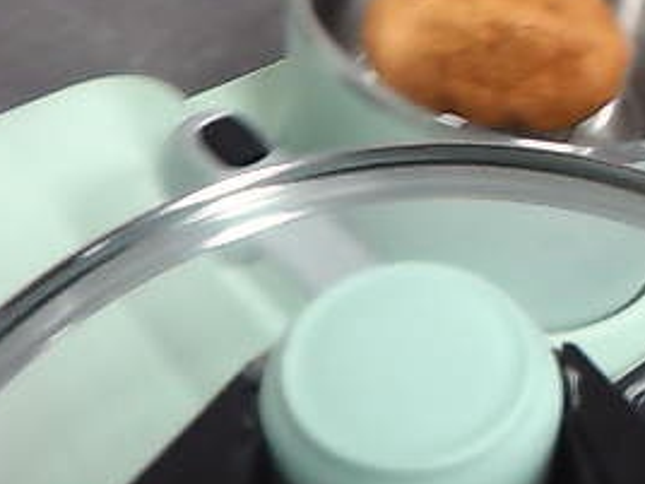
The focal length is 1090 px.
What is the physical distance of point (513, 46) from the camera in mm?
356

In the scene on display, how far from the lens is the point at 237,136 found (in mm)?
323

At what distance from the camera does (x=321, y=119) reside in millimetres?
343

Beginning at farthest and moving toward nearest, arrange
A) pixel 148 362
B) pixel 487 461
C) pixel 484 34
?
pixel 484 34
pixel 148 362
pixel 487 461

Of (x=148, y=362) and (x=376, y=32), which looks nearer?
(x=148, y=362)

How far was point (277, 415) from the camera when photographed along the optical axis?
4.10 inches

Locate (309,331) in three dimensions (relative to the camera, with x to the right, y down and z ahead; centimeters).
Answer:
(-0.1, 0.9, 11.2)

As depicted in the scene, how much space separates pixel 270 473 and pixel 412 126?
0.219 metres

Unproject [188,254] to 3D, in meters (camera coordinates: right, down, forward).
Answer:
(-0.022, 0.002, 0.185)

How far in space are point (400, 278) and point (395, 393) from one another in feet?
0.051

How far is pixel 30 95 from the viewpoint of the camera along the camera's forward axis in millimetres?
508

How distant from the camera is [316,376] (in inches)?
4.22

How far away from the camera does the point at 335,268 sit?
0.339m

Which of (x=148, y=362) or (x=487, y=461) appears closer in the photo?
(x=487, y=461)

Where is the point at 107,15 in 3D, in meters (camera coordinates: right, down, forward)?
(-0.108, -0.114, 0.550)

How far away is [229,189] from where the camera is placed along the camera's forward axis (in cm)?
18.7

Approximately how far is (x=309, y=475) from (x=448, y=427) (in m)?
0.013

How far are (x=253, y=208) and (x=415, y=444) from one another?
94mm

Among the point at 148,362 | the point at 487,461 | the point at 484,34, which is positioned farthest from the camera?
the point at 484,34

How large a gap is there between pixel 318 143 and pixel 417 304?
0.240m

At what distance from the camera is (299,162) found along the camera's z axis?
0.620 ft

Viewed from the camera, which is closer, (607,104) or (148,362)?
(148,362)

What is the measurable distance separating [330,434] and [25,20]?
480 millimetres
